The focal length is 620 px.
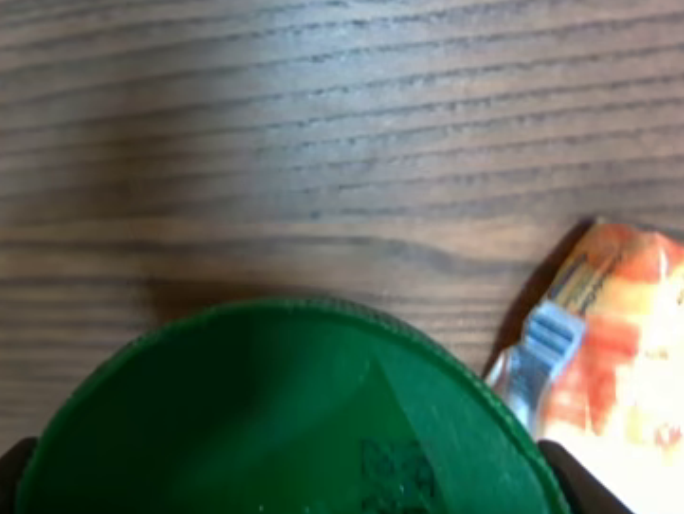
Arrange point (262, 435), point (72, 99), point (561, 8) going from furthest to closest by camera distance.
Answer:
1. point (561, 8)
2. point (72, 99)
3. point (262, 435)

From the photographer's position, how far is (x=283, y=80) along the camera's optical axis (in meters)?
0.153

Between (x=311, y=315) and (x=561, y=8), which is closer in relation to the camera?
(x=311, y=315)

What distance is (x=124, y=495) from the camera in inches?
2.69

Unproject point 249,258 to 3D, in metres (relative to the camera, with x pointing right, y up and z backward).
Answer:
(-0.025, -0.001, -0.161)

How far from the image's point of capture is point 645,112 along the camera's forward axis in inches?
6.89

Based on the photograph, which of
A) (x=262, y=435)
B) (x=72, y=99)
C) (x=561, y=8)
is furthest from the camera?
(x=561, y=8)

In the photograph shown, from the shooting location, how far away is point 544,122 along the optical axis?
170 millimetres

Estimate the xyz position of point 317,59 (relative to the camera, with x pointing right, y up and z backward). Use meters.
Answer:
(-0.007, 0.049, -0.154)

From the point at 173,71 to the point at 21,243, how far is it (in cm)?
5.8

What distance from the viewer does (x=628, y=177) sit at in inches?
7.00

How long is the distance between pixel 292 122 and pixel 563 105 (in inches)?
2.80

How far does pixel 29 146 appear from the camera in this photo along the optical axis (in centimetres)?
14.4

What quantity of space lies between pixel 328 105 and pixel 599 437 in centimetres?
10.5

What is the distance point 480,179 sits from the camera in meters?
0.169

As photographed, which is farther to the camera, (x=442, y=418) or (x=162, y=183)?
(x=162, y=183)

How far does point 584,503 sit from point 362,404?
0.090ft

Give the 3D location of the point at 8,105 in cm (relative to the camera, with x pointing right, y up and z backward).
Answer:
(-8.2, 3.7, -14.1)

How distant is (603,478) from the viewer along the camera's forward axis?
6.29 inches

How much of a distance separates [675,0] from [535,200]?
0.197 ft

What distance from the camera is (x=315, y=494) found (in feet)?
0.231
